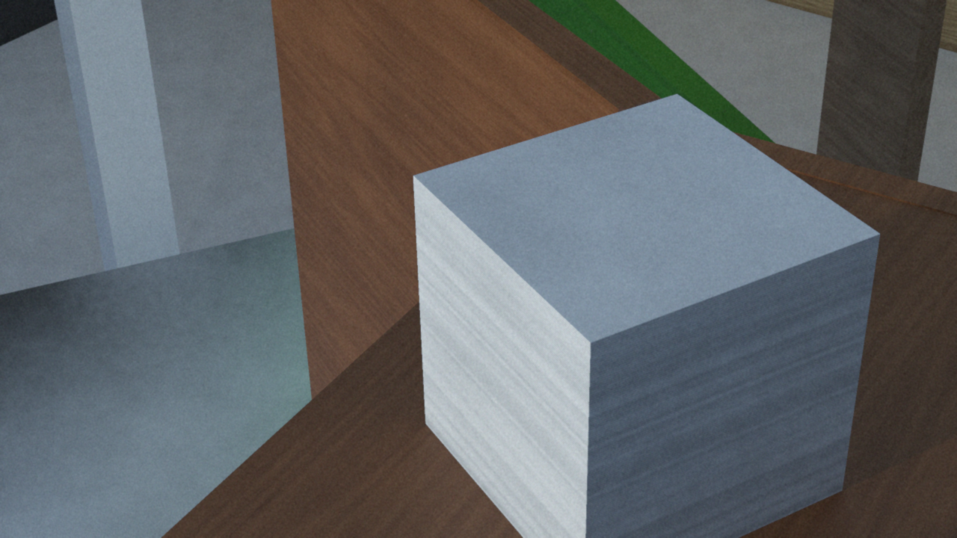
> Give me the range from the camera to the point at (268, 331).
Depth: 111.5 cm.
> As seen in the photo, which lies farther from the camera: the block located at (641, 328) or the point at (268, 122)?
The point at (268, 122).
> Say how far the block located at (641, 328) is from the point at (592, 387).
I get 1.1 cm.
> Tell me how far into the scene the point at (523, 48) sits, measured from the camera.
Close to 42.0 cm.
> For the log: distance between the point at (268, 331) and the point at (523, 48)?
72.1 cm or so.
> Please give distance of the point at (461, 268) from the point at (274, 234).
Somewhere around 97.6 cm.
